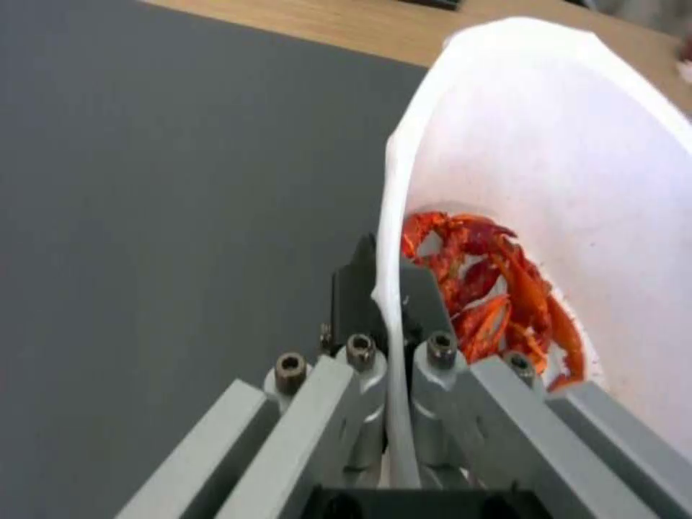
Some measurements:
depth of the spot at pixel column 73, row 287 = 214 mm
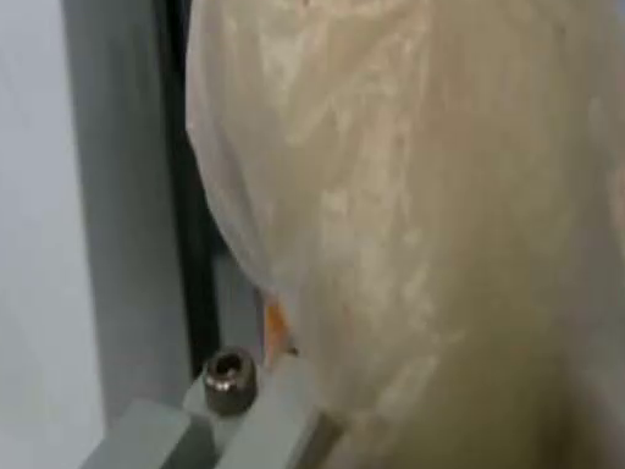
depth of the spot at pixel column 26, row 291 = 869 mm
